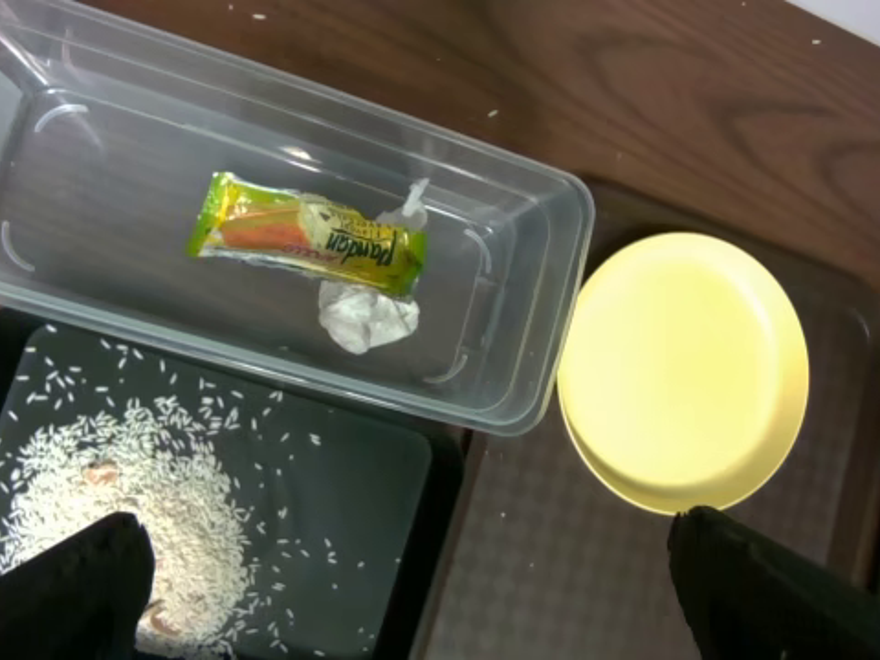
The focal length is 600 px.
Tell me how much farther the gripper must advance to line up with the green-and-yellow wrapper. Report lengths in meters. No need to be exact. 0.26 m along the approach axis.
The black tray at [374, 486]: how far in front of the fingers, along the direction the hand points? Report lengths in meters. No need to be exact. It's 0.22 m.
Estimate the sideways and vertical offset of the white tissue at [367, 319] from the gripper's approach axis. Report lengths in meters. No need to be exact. Move 0.02 m left and 0.07 m down.
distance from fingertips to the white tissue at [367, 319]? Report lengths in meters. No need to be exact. Approximately 0.25 m.
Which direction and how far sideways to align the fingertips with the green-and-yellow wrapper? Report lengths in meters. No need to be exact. Estimate: 0.08 m left.
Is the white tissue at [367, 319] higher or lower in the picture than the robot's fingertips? The white tissue at [367, 319] is higher in the picture.
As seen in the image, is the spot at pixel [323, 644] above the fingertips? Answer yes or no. No.
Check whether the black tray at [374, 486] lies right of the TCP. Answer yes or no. no
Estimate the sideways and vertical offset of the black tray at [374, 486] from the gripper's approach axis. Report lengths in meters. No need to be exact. Shift 0.02 m left and 0.18 m down.
